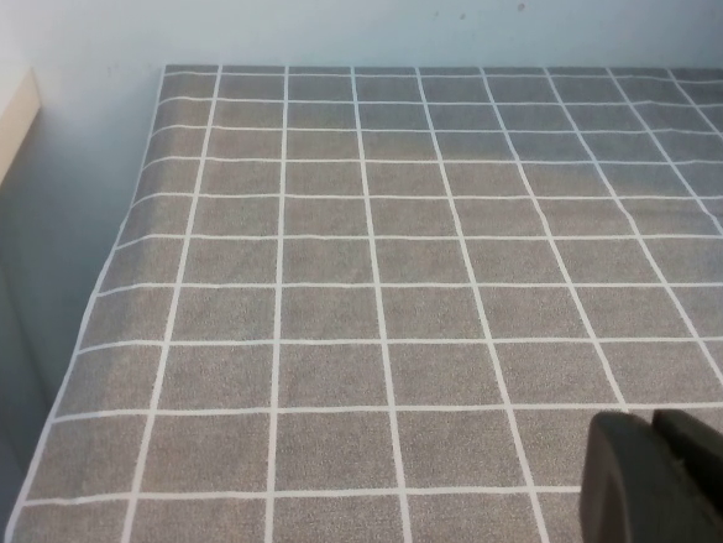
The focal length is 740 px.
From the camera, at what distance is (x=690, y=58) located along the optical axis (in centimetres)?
65.7

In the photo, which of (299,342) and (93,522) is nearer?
(93,522)

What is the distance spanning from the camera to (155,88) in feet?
2.130

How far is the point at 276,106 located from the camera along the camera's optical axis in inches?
23.09

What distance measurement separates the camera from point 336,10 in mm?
616

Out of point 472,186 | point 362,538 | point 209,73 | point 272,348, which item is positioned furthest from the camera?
point 209,73

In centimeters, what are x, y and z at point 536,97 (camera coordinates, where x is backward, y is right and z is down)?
(-61.0, 14.2, -14.1)

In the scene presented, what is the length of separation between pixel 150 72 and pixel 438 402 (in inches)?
16.90

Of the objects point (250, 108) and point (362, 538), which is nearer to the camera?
point (362, 538)

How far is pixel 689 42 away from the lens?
0.648m

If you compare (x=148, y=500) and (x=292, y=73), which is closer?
(x=148, y=500)

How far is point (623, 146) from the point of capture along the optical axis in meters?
0.550

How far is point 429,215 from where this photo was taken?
47.5cm

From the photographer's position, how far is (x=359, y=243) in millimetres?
449

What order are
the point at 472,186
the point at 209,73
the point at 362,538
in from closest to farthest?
the point at 362,538 → the point at 472,186 → the point at 209,73

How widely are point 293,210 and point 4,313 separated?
0.442 m

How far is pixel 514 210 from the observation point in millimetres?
482

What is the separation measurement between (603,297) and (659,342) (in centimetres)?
4.0

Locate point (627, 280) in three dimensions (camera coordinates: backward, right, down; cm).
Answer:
(-42.8, 15.1, 0.5)

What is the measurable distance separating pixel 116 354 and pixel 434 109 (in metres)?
0.330

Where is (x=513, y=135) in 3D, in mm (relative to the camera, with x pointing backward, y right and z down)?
(-561, 113, -102)

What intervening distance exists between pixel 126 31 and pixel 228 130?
14.7cm

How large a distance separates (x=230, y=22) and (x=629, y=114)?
32.9 centimetres
